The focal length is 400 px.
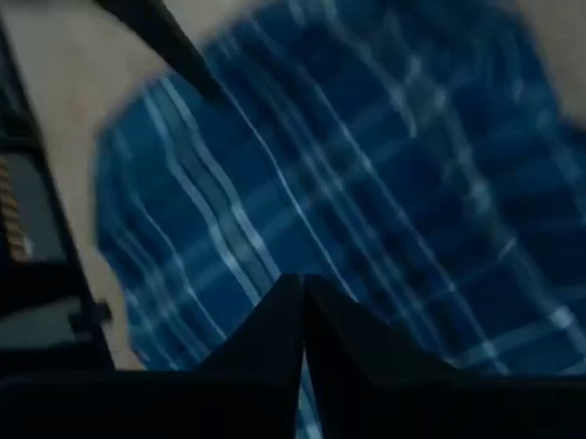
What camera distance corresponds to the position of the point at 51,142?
1.551 ft

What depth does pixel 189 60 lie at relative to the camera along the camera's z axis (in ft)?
0.579

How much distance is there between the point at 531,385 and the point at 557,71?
36.7cm

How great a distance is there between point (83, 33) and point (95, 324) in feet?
1.162

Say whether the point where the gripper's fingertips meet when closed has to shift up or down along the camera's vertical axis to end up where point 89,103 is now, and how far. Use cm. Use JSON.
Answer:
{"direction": "up", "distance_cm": 16.0}

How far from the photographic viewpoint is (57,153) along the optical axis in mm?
468

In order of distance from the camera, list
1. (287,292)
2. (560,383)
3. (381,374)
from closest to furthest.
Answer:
(560,383) < (381,374) < (287,292)

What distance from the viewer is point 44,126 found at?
47.7cm

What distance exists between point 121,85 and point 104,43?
63 mm

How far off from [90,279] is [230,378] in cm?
47.5

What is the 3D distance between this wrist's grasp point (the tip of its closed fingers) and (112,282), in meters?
0.390

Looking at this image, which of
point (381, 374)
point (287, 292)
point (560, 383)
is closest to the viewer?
point (560, 383)

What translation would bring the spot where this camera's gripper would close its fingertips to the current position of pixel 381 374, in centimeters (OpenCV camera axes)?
(1.1, 0.3, -5.2)

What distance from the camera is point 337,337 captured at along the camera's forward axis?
0.071m

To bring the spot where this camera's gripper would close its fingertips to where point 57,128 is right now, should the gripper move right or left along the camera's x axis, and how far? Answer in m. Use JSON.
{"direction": "left", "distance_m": 0.296}

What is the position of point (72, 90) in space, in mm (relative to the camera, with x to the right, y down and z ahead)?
(-273, -159, 466)

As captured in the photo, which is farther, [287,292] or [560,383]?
[287,292]

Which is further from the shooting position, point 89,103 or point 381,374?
point 89,103

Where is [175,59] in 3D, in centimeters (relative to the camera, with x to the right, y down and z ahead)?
(-5.0, -6.8, 16.5)

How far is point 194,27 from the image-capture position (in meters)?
0.421

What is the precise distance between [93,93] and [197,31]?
0.493ft

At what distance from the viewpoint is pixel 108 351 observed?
431 millimetres

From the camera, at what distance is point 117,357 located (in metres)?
0.427

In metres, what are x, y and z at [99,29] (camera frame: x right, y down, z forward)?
(-0.234, -0.230, 0.459)

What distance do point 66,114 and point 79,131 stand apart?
1.28 inches

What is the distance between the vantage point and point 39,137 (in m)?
0.479

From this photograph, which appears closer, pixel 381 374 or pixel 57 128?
pixel 381 374
